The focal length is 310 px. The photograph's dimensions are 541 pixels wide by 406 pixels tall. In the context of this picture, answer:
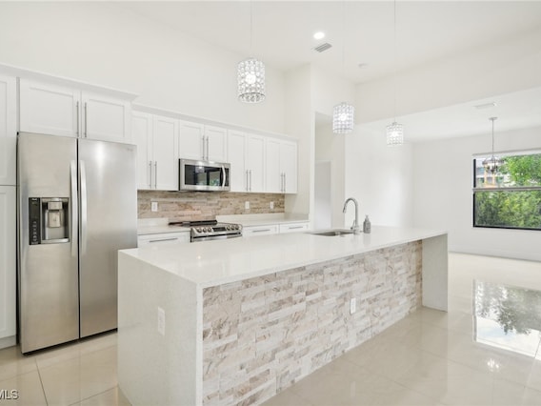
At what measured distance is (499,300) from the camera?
3.98m

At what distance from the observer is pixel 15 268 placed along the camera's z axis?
2.51 meters

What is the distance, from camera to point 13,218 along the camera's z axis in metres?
2.49

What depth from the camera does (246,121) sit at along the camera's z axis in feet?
16.8

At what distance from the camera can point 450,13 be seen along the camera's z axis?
393 centimetres

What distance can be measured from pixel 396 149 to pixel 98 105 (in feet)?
21.7

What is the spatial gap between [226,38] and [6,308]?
4.10 metres

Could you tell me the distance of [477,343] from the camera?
2761 mm

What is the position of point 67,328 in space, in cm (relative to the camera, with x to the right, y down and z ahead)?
(-174, 107, 259)

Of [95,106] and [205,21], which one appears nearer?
[95,106]

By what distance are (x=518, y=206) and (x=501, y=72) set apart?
142 inches

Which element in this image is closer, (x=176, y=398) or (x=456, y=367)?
(x=176, y=398)

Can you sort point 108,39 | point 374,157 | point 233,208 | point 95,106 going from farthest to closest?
point 374,157 → point 233,208 → point 108,39 → point 95,106

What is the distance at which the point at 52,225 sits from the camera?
2.56 metres

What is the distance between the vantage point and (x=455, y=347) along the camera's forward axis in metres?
2.68

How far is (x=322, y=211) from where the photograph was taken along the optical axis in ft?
21.4

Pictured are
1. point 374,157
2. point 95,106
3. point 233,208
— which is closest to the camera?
point 95,106

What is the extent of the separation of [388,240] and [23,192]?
297 centimetres

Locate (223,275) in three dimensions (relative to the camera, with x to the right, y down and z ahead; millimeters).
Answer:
(-218, 334, 1421)

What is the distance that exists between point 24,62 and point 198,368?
11.3ft

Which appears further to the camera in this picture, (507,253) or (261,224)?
(507,253)

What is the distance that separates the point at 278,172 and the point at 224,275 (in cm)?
391

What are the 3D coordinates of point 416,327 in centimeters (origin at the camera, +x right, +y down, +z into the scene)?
(143, 122, 312)
